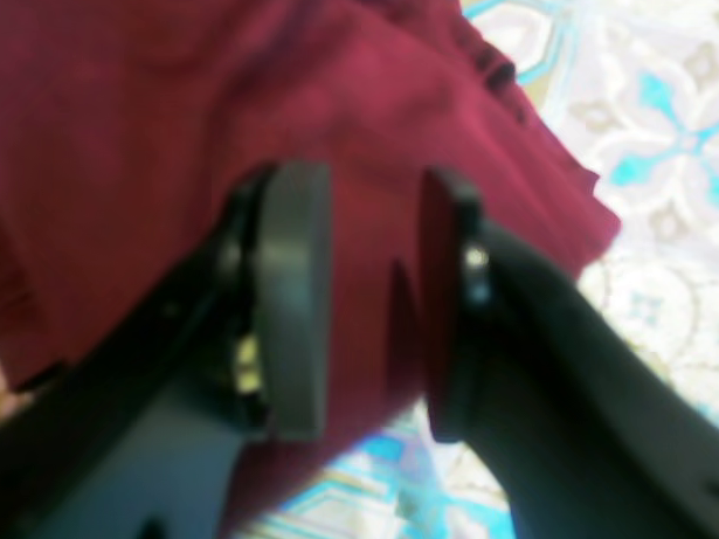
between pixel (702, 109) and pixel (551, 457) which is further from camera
Pixel (702, 109)
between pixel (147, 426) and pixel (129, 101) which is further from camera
Pixel (129, 101)
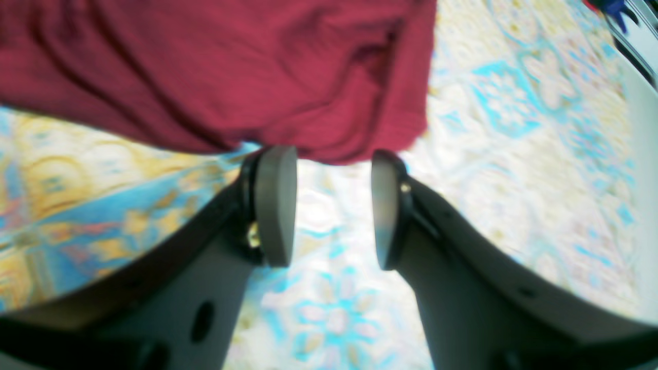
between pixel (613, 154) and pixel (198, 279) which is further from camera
Pixel (613, 154)
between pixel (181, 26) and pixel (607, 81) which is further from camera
Pixel (607, 81)
